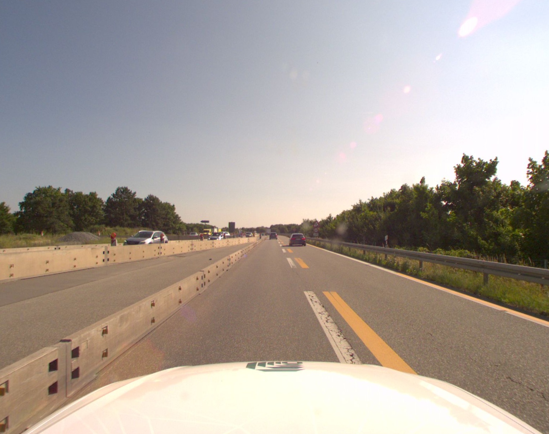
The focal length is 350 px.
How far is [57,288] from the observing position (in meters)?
9.25

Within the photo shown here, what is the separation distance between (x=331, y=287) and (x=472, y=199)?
16112mm

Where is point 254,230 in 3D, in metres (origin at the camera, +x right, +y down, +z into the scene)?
(-3.37, 2.19, 56.52)

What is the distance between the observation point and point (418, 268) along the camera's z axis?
1230cm

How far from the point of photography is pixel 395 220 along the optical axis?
1089 inches

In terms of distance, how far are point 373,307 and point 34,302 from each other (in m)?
7.23

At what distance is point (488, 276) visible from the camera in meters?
9.70

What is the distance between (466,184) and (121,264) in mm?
19949

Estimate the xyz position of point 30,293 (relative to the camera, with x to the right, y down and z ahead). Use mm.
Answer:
(-6160, 1907, 8548)

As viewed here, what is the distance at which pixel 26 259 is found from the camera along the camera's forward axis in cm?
1093

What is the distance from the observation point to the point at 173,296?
255 inches

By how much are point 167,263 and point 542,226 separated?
15957mm

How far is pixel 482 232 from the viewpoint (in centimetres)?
1690

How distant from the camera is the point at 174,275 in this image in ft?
39.4

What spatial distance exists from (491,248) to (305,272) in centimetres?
872

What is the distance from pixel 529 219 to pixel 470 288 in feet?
19.8

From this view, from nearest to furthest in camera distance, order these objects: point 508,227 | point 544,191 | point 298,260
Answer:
point 544,191, point 508,227, point 298,260

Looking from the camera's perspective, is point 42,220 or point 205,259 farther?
point 42,220

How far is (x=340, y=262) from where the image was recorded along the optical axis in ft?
55.8

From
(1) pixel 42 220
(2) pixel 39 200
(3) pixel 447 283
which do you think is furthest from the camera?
(1) pixel 42 220

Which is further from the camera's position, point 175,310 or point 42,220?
point 42,220

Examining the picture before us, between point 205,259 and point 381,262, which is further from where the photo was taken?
point 205,259

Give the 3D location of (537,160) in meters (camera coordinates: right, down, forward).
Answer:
(10.79, -2.26, 14.48)
